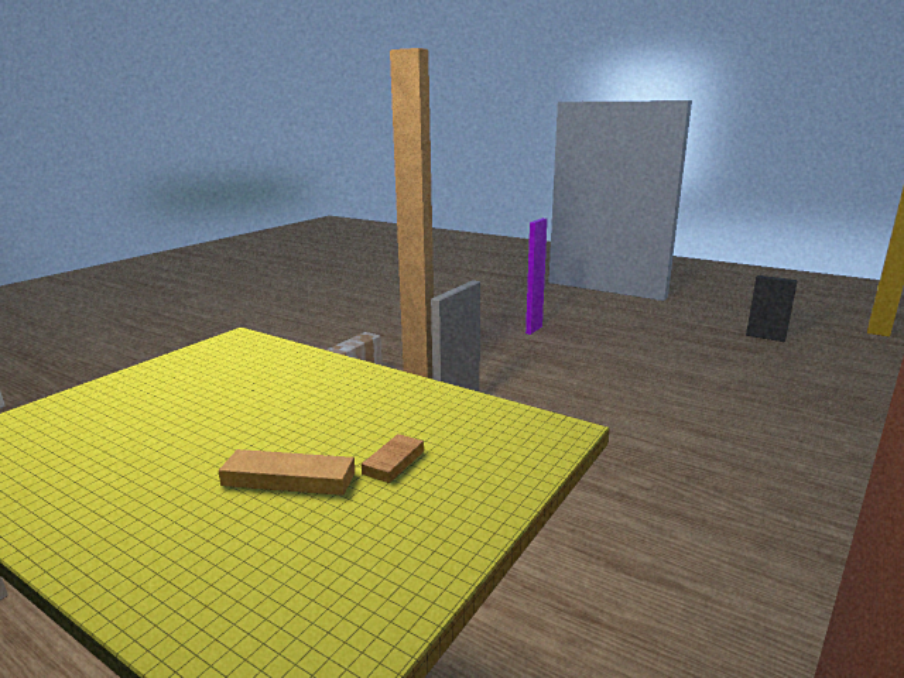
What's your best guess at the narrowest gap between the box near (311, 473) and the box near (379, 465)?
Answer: 0.01m
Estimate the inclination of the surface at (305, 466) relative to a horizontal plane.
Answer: 0°
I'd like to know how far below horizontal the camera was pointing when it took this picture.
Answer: 21°
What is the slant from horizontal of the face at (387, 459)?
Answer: 1°
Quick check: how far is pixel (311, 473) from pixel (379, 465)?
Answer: 0.08m
